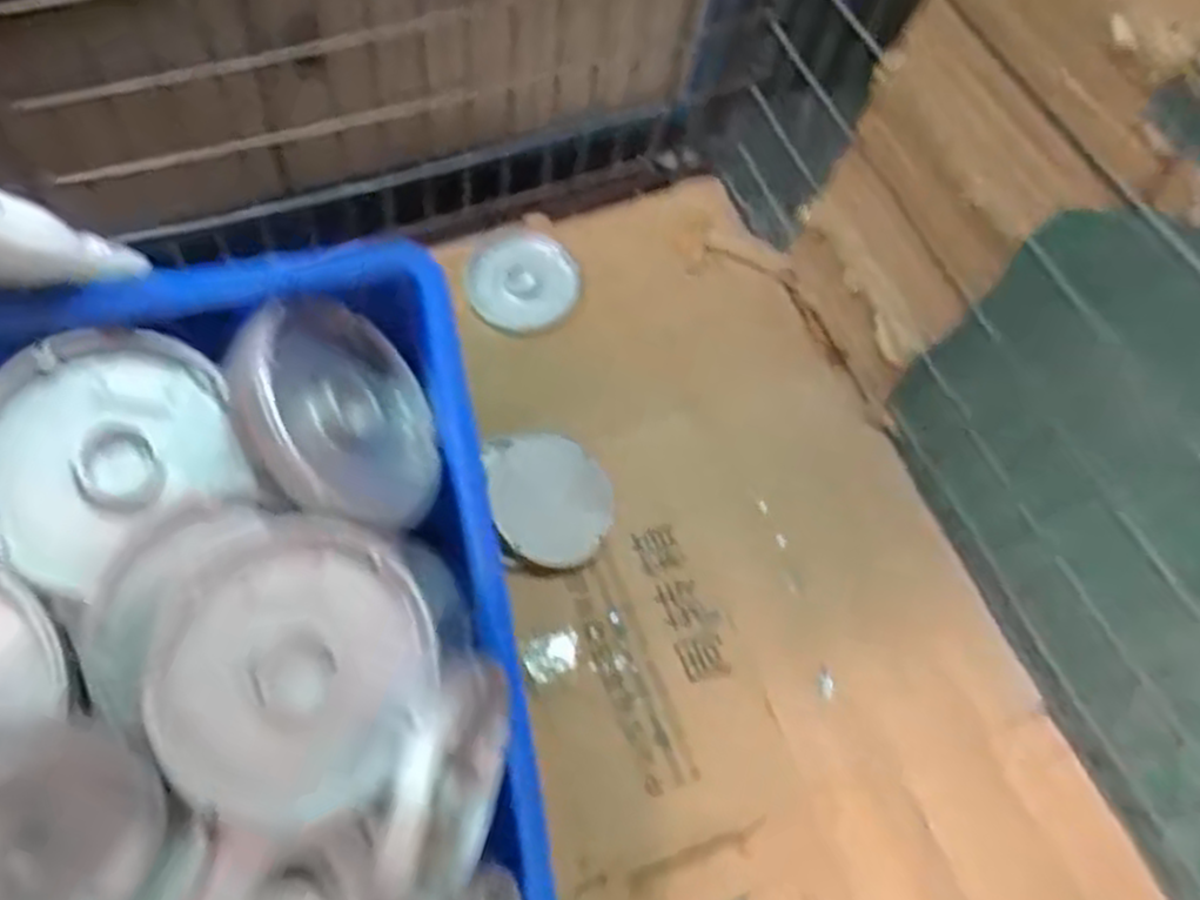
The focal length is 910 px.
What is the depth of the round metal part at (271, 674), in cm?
45.9
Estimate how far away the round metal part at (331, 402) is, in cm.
52.4
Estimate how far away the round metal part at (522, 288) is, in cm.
114.0
